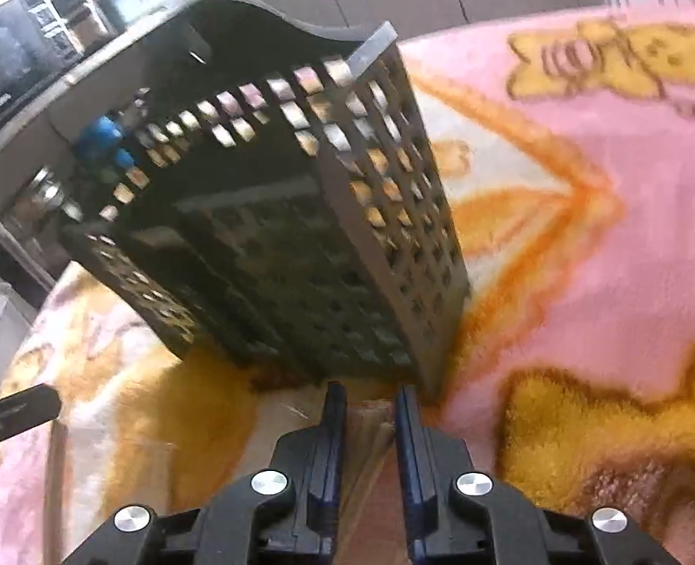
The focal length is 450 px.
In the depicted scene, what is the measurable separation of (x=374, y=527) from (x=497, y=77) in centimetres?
34.0

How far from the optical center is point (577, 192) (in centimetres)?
20.9

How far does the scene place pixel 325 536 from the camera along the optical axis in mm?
69

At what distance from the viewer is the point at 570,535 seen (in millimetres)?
64

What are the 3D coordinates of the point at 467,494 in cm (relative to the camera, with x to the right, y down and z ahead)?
(2.2, 3.9, 7.2)

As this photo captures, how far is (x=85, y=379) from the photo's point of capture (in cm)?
29.4

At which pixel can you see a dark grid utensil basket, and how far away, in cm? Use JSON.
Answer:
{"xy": [301, 217], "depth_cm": 11.7}

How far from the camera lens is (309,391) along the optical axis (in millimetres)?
199

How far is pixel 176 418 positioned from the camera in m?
0.226

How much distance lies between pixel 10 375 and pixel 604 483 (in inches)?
20.67

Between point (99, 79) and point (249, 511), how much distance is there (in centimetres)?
177.7

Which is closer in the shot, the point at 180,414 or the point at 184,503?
the point at 184,503

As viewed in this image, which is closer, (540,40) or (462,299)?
(462,299)

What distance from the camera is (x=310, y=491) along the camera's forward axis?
0.253ft

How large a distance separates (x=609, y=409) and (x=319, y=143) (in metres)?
0.131

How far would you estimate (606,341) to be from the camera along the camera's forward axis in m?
0.152

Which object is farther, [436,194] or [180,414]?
[180,414]

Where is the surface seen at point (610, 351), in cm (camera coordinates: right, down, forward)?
(10.1, 2.7, 14.9)
